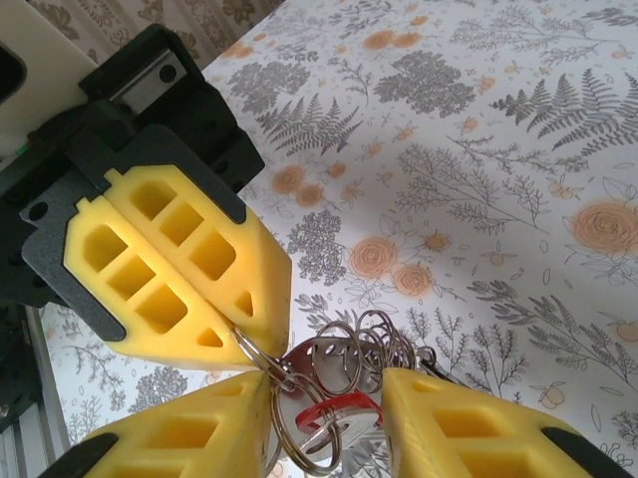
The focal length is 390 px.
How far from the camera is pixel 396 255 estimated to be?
0.327 m

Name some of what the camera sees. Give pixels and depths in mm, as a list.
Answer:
- red key (335, 407): 108 mm

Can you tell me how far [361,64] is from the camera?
49.4 cm

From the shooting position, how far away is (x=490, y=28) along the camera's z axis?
1.440 feet

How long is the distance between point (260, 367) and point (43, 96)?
10.5 centimetres

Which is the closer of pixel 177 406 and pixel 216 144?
pixel 177 406

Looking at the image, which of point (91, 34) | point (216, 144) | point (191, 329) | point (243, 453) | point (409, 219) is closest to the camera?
point (243, 453)

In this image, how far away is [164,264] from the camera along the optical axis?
0.101 meters

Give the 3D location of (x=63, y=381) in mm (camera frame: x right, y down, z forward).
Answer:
(-265, 147, 395)

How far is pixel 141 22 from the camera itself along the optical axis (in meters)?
0.645

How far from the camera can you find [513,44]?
1.348ft

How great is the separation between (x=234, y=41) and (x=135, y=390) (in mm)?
658

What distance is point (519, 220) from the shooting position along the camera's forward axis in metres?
0.302

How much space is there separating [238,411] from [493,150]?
1.124 feet

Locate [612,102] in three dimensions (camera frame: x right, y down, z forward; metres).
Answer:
(0.248, -0.116, 0.328)

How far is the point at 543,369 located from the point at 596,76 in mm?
275

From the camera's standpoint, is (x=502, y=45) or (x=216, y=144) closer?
(x=216, y=144)

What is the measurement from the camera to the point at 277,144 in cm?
47.0
